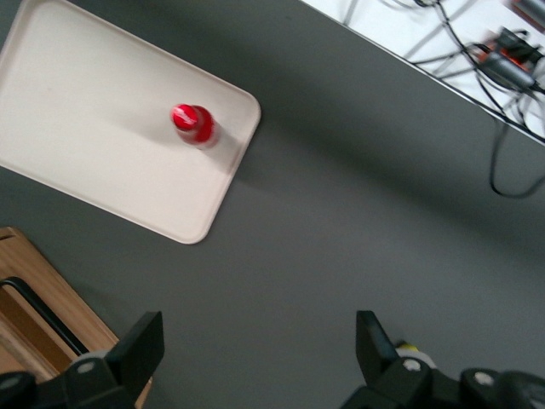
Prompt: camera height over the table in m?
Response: 0.552

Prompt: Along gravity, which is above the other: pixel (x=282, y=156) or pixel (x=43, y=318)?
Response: pixel (x=43, y=318)

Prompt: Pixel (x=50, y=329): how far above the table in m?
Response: 0.112

